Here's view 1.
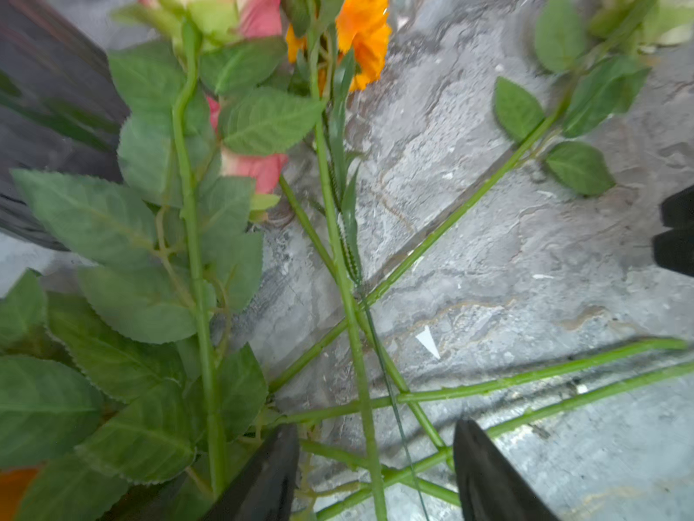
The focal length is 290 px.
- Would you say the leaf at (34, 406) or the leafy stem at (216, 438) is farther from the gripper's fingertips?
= leaf
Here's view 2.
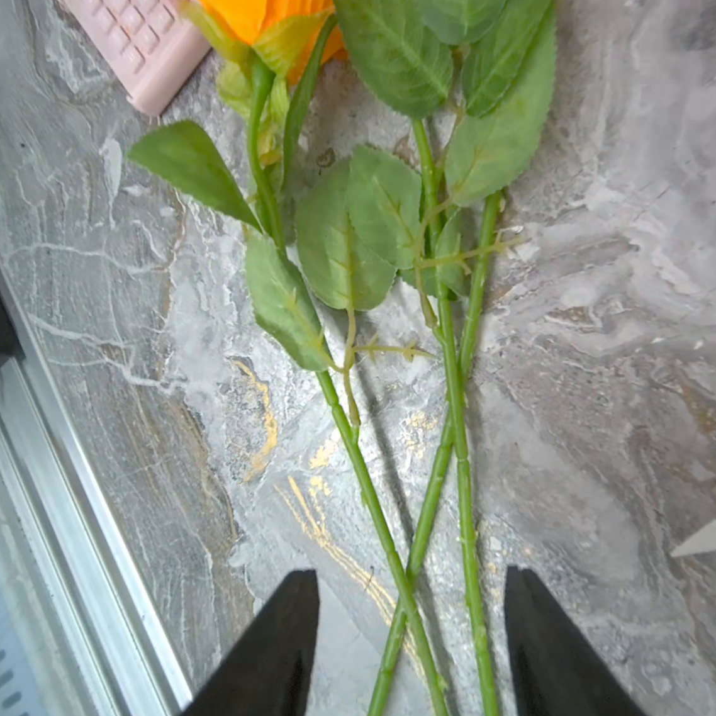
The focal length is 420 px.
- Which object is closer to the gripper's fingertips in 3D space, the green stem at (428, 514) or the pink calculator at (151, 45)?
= green stem
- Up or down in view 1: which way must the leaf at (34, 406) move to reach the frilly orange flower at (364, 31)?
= up
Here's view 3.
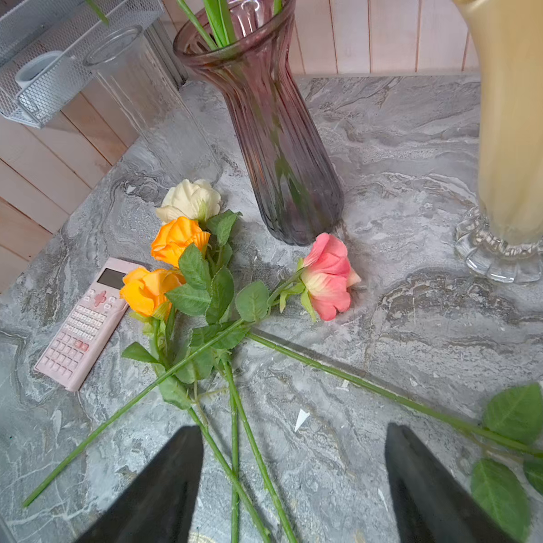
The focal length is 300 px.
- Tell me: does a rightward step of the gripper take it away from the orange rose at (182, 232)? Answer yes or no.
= yes
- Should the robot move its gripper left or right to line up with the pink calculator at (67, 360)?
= left
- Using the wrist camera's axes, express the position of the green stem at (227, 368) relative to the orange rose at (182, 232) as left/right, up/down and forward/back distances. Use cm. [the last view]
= 6.8 to the right; 13.5 down; 6.0 back
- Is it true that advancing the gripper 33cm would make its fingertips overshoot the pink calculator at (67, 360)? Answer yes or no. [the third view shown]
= yes
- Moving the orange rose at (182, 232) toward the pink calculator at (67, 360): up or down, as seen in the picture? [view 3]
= down
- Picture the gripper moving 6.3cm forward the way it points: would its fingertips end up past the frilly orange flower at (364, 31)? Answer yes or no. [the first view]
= no
